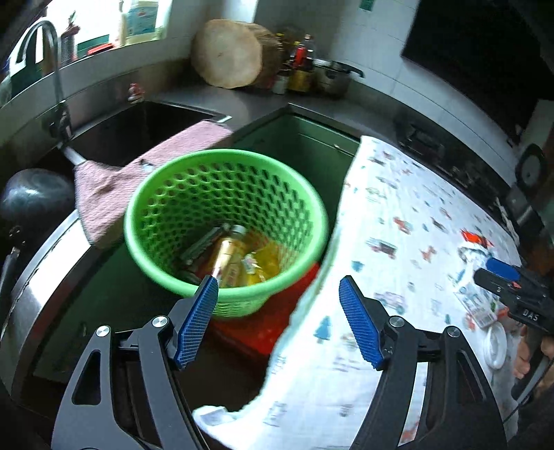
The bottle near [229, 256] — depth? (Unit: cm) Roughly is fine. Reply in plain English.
Looking through the camera, the bottle near [229, 256] is about 37 centimetres away.

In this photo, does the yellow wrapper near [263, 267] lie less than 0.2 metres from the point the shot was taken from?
Nope.

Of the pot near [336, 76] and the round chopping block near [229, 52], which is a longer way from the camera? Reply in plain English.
Between the pot near [336, 76] and the round chopping block near [229, 52], the object deeper in the scene is the pot.

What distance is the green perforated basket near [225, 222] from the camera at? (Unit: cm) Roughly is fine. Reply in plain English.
The green perforated basket near [225, 222] lies at roughly 45 centimetres from the camera.

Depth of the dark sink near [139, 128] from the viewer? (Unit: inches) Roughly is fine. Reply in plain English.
Measured from the camera, the dark sink near [139, 128] is 23 inches away.

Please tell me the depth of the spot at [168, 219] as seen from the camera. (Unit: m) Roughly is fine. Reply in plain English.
The camera is separated from the spot at [168, 219] by 0.34 metres.

